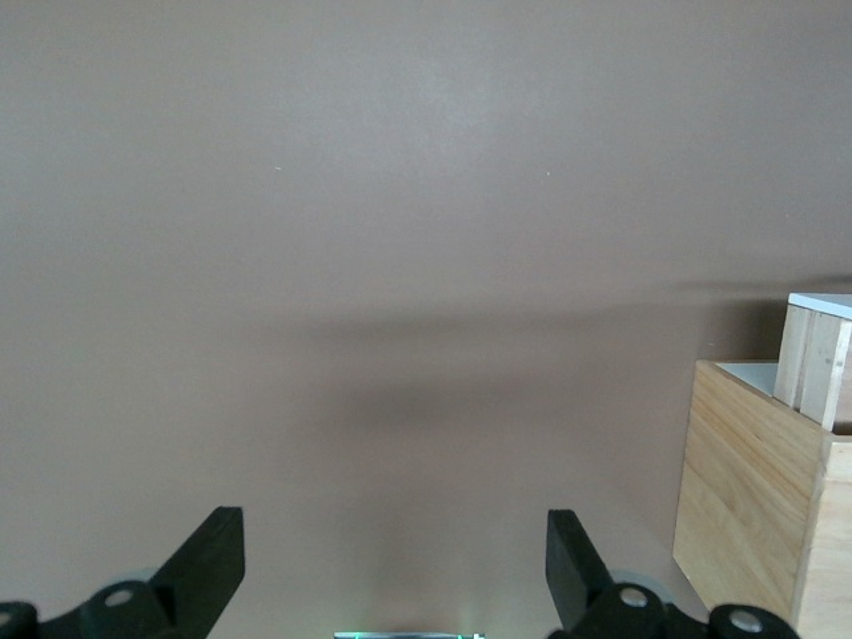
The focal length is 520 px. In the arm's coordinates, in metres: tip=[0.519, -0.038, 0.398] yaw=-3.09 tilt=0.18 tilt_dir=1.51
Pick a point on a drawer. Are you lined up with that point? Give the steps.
Drawer: at (815, 354)
Spot straight below the gripper: (427, 284)
Error right in the picture ≈ 0.328 m
Error up in the picture ≈ -0.041 m
Picture right, in the arm's axes = (cos(yaw), sin(yaw)) = (cos(-3.09), sin(-3.09)) = (-0.999, -0.052)
Picture up, in the arm's axes = (-sin(yaw), cos(yaw)) = (0.052, -0.999)
Move = error right * picture right + error up * picture up = 0.328 * (-0.999, -0.052) + (-0.041) * (0.052, -0.999) = (-0.330, 0.024) m
Target = tip + move = (0.519, -0.038) + (-0.330, 0.024) = (0.189, -0.014) m
Length of the move = sqrt((-0.330)^2 + 0.024^2) = 0.331 m
Lined up (within 0.02 m)? 0.331 >= 0.02, so no
